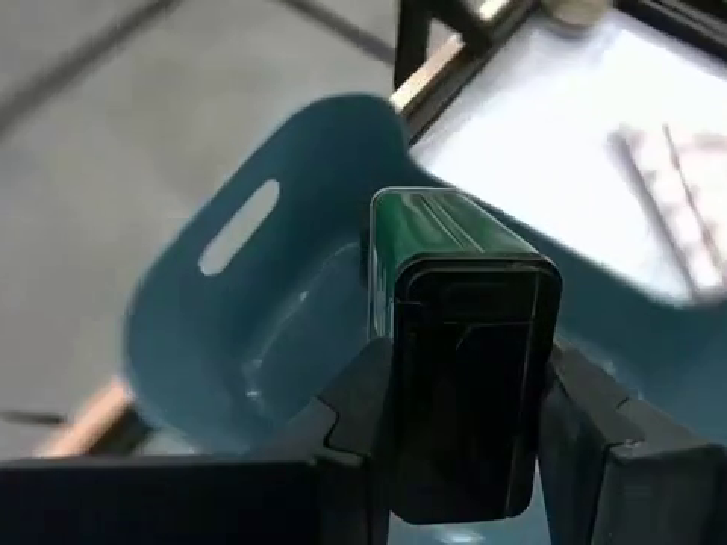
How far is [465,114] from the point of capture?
0.393 m

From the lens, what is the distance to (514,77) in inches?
16.02

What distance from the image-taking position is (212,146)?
56.23 inches

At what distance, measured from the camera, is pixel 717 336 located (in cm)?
23.5

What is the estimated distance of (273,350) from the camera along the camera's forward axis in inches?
12.41

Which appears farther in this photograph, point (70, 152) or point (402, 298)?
point (70, 152)

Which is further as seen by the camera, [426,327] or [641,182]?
[641,182]

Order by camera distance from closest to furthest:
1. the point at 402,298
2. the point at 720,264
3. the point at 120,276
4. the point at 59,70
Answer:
the point at 402,298 < the point at 720,264 < the point at 120,276 < the point at 59,70

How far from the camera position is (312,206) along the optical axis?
30.1 cm

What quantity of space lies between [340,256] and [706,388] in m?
0.233

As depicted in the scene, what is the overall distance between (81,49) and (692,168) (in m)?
1.785

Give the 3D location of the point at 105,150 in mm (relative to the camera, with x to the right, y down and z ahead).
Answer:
(-717, -341, 1440)

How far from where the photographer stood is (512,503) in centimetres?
9.5

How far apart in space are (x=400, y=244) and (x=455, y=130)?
1.057 ft

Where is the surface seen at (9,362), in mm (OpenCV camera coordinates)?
(-809, 208, 1200)

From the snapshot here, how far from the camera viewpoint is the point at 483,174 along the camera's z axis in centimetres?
37.2

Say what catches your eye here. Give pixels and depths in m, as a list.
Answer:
- blue bin (264, 303): 0.306 m

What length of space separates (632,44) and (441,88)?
189 mm
